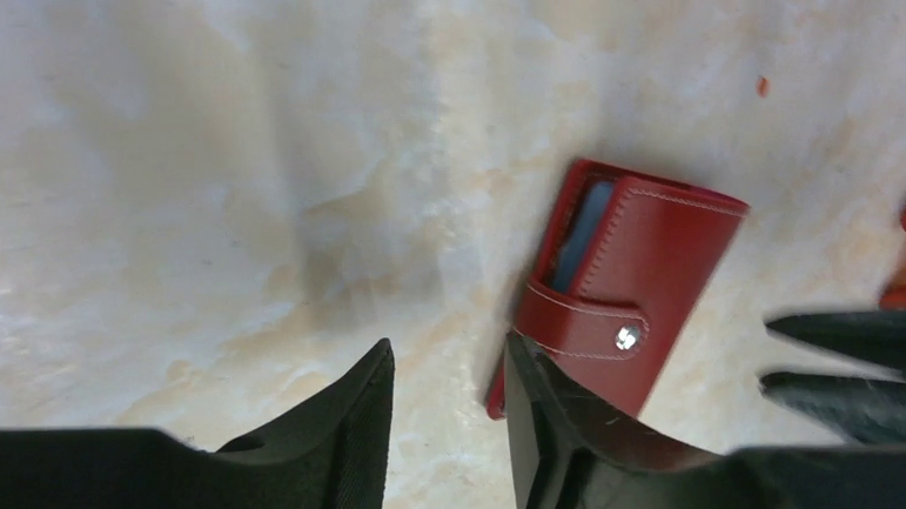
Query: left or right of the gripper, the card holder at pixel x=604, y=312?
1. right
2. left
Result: 1. right
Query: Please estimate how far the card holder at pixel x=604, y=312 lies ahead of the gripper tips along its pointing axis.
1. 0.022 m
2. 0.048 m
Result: 1. 0.022 m
